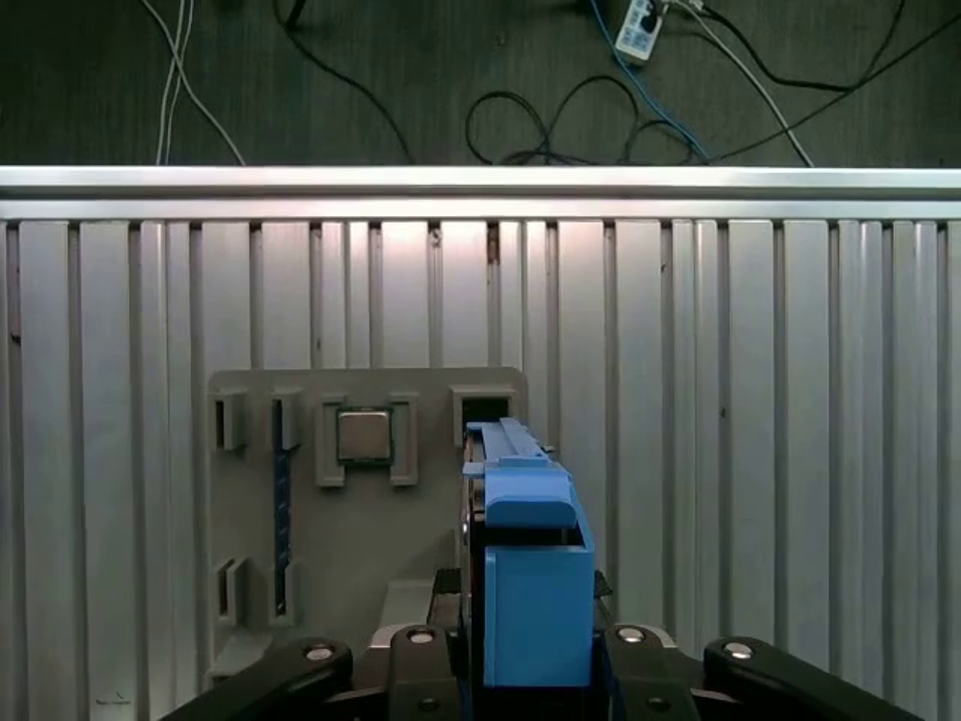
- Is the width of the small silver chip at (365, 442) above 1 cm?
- Yes
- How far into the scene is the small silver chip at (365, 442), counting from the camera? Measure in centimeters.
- Its depth is about 38.3 cm.
